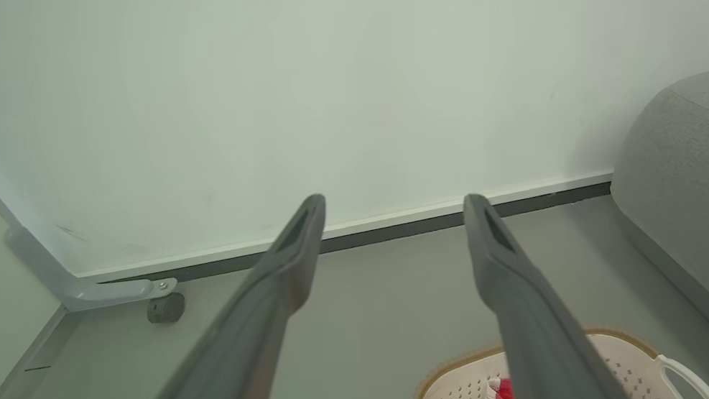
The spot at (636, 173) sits 52 cm from the camera.
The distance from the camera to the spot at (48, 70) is 54 cm.
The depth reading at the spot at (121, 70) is 55 cm.
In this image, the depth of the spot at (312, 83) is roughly 58 cm.
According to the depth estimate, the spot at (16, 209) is 66 cm from the camera.
